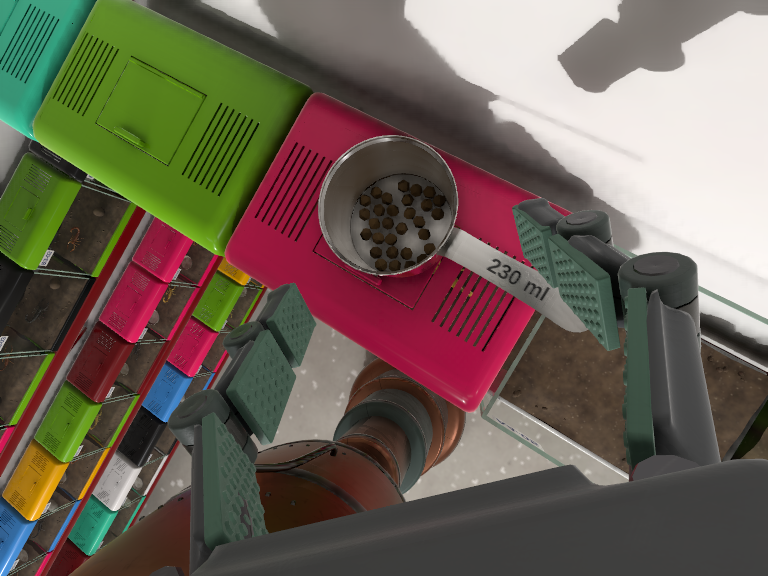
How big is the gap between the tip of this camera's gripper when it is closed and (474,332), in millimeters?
109

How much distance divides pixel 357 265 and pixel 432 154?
7.5cm

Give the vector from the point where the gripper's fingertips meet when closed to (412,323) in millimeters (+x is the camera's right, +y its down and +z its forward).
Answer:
(9, 26, 102)

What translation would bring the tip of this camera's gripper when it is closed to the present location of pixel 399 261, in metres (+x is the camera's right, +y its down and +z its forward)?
(0.000, -0.016, 0.104)

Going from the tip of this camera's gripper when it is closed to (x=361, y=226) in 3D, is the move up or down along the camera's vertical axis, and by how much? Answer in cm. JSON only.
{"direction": "up", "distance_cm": 4.0}

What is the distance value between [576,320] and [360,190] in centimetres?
15.8

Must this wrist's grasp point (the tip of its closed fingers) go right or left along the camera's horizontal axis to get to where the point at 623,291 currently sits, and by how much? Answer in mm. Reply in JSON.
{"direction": "right", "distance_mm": 49}

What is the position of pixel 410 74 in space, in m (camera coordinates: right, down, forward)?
(0.016, -0.132, 0.251)

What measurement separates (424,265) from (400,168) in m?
0.073

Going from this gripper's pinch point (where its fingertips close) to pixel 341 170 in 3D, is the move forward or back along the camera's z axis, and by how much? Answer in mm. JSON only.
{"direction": "forward", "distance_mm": 72}

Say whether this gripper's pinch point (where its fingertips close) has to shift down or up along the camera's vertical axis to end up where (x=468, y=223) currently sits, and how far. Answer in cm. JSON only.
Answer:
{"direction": "up", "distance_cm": 4.1}

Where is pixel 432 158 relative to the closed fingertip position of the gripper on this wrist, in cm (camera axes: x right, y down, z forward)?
(1.7, -7.1, 6.1)

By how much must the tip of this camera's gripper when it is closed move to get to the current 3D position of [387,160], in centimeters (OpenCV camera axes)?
(-0.8, -7.9, 8.7)

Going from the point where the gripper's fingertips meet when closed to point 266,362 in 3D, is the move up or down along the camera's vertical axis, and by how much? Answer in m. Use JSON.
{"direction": "down", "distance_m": 0.028}

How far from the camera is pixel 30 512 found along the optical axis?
1.310 m

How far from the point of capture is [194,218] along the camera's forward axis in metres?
0.312

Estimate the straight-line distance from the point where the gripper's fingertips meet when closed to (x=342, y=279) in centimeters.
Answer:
12.1

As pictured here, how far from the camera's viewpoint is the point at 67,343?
3.531ft

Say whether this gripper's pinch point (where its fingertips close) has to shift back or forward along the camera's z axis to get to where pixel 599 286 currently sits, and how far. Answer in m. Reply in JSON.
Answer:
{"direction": "back", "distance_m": 0.066}

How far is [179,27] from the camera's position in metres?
0.335
